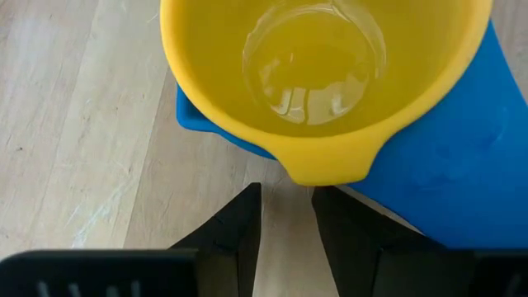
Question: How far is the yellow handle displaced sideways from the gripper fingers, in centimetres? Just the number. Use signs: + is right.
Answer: 0.5

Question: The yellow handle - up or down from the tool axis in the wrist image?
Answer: up

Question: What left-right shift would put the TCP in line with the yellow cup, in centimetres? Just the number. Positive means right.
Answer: 0.8

